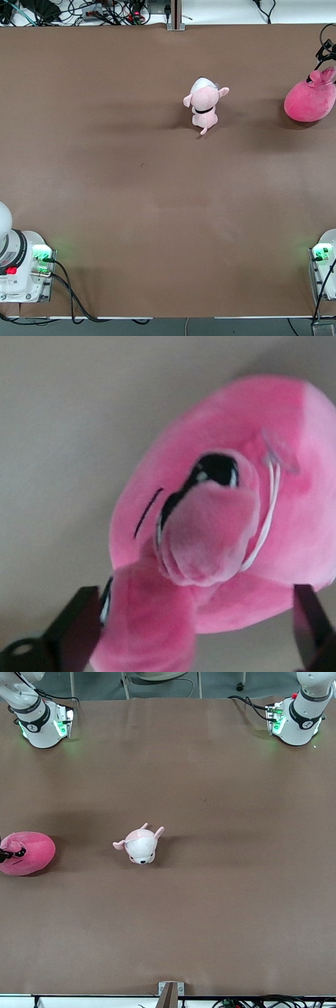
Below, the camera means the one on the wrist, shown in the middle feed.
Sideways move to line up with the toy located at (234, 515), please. right by 0.6 inches
